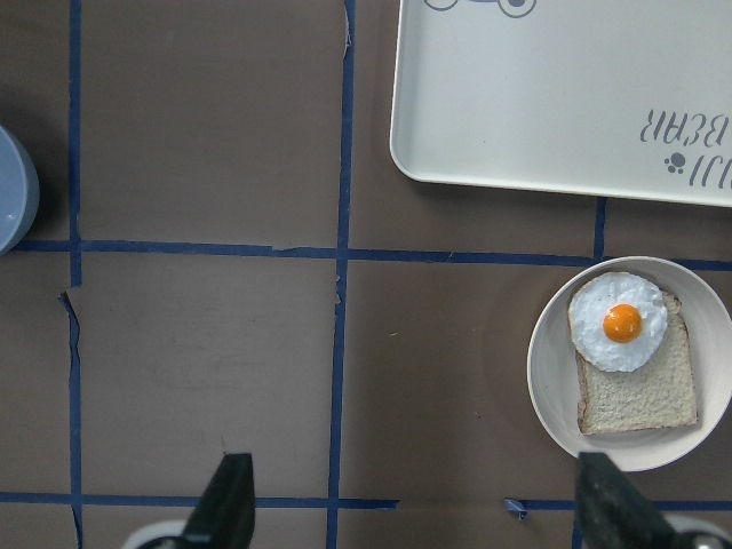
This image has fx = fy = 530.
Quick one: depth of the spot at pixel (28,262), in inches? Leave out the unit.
18.9

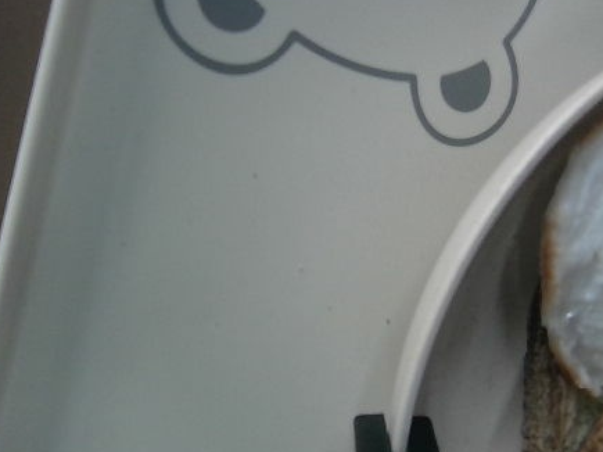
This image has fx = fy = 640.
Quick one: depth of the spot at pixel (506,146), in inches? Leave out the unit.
7.6

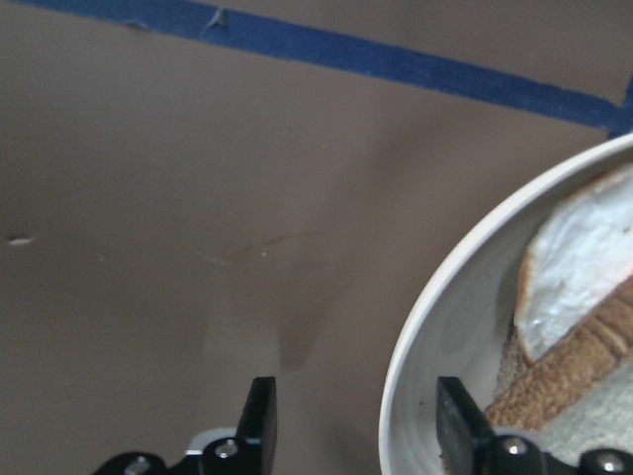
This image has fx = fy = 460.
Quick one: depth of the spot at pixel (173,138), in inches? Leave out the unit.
5.3

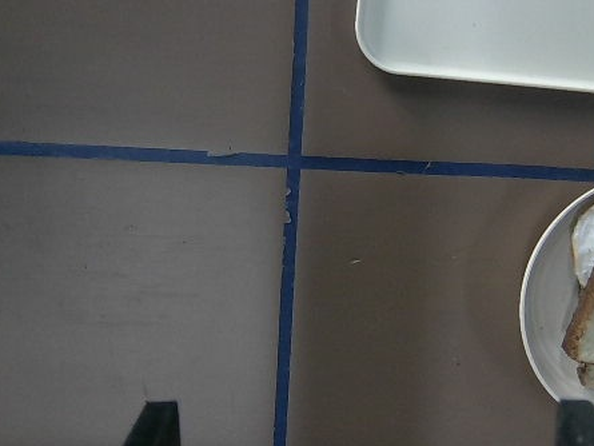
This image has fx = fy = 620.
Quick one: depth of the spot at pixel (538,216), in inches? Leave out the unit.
18.5

